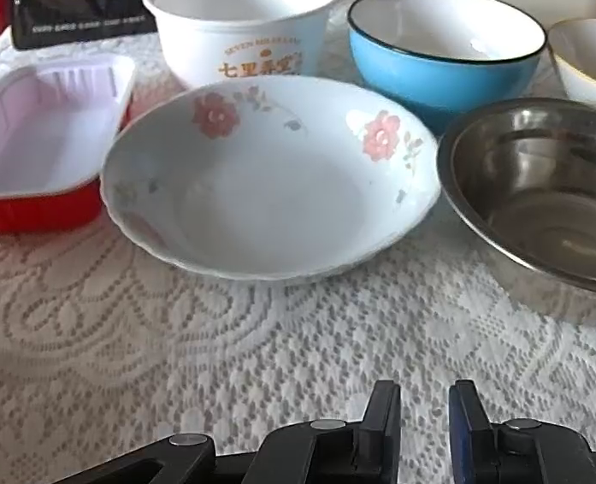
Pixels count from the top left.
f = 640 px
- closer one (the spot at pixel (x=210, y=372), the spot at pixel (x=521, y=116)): The spot at pixel (x=210, y=372).
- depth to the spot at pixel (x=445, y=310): 31.6cm.
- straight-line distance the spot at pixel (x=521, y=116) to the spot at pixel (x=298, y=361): 19.5cm.
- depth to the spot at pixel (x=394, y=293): 32.2cm.
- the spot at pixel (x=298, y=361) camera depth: 29.4cm.
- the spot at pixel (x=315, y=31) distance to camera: 43.0cm.
